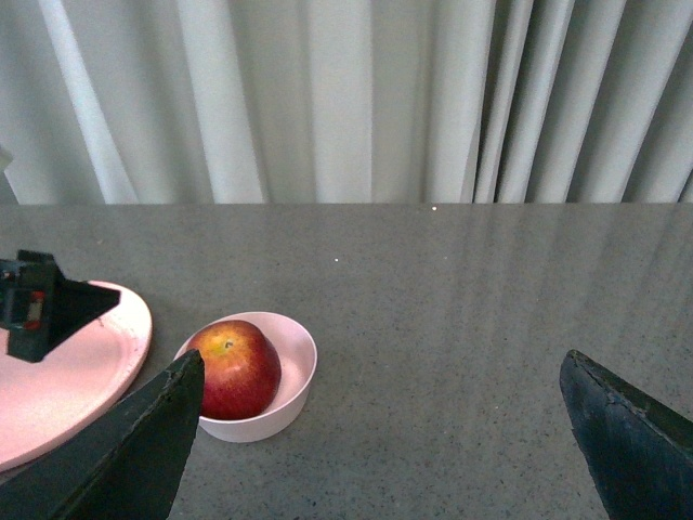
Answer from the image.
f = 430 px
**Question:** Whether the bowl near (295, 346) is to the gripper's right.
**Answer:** no

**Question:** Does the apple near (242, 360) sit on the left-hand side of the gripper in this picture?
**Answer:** yes

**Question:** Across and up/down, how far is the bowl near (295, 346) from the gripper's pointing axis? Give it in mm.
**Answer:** Go 57 millimetres to the left and 197 millimetres down.

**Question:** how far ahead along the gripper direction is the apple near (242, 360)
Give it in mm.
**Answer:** Roughly 174 millimetres ahead of the tips.

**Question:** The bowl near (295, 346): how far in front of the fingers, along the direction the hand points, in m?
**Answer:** It's 0.235 metres.

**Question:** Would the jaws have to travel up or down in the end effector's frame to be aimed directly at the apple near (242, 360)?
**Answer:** It's down.

